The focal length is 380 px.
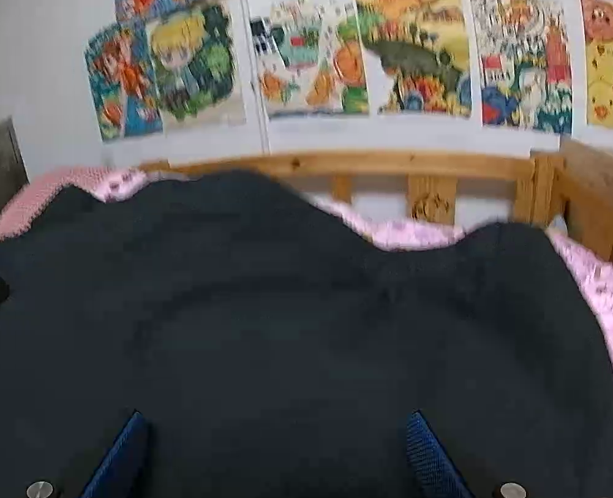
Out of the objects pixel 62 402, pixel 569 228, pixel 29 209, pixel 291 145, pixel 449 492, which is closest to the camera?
pixel 449 492

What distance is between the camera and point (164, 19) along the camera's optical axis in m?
0.846

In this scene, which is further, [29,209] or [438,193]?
[438,193]

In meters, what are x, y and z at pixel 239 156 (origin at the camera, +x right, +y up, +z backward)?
(-0.172, 0.249, -0.967)

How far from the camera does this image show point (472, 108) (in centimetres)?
80.6

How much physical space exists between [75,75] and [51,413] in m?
1.248

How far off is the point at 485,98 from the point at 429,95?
141 millimetres

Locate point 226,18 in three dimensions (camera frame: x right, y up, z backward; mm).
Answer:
(-186, 609, -825)

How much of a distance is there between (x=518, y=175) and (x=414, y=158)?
257 millimetres

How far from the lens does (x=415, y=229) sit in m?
0.453

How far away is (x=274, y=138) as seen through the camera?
0.947m

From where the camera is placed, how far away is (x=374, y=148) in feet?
2.967

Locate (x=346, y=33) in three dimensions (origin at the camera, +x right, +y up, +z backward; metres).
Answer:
(0.105, 0.525, -0.797)

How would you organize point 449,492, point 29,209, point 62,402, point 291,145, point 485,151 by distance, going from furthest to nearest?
point 291,145 → point 485,151 → point 29,209 → point 62,402 → point 449,492

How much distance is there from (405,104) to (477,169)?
0.228 metres

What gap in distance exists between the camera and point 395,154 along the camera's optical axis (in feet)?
2.770

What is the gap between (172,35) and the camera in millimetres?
867

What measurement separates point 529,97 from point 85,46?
1.254 meters

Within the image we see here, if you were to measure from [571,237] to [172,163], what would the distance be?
3.439 feet

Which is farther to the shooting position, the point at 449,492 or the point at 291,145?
the point at 291,145

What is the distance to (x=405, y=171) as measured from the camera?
84.6 cm

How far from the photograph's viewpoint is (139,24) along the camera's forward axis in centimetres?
86.1

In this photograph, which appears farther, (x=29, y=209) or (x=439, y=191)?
(x=439, y=191)
